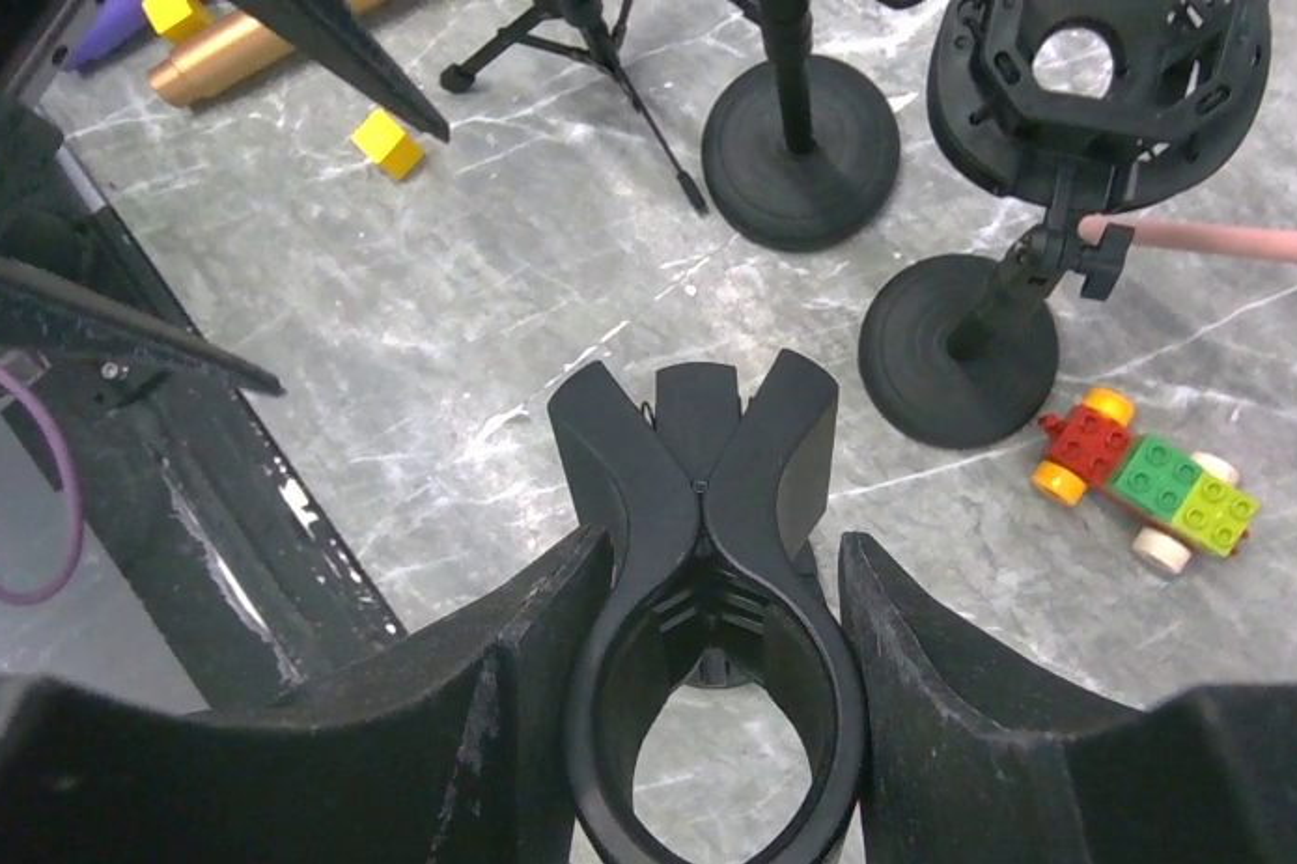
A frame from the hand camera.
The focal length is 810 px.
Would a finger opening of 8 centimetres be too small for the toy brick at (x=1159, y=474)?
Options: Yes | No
No

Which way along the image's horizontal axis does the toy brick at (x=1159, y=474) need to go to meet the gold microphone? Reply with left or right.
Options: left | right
left

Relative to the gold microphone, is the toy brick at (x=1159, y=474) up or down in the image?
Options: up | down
down

